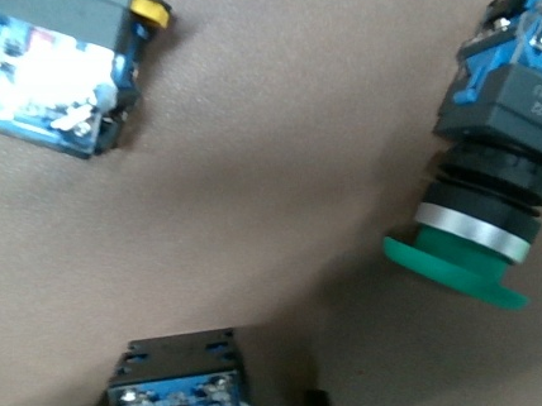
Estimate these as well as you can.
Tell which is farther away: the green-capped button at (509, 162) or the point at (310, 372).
point at (310, 372)
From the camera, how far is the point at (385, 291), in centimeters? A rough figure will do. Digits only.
15
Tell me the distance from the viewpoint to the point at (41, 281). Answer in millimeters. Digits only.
137
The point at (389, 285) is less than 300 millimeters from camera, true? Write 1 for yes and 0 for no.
1
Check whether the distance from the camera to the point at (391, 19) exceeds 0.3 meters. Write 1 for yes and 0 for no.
0
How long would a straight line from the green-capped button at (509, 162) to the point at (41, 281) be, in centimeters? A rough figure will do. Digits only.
13
